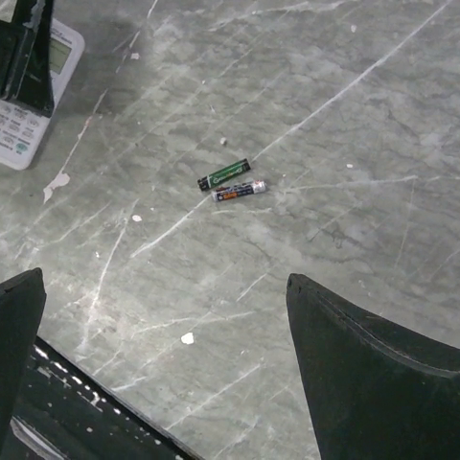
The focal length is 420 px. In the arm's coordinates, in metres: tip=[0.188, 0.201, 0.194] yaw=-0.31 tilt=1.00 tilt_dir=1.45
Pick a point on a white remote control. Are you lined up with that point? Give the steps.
White remote control: pixel (11, 129)
Where the gripper would land, going straight down: (237, 275)
Gap right in the image ≈ -0.190 m
Gap up in the image ≈ 0.125 m
Image right, in the arm's axes = (cos(yaw), sin(yaw)) = (cos(-0.31), sin(-0.31)) = (0.952, -0.305)
Image up, in the arm's axes = (-sin(yaw), cos(yaw)) = (0.305, 0.952)
Move = gap right × image right + gap up × image up = -0.190 × (0.952, -0.305) + 0.125 × (0.305, 0.952) = (-0.143, 0.177) m
Target = tip + move = (0.188, 0.201) + (-0.143, 0.177) = (0.045, 0.378) m
Distance to move = √((-0.143)² + 0.177²) = 0.228 m
Lined up (within 0.02 m)? 0.228 ≥ 0.02, so no
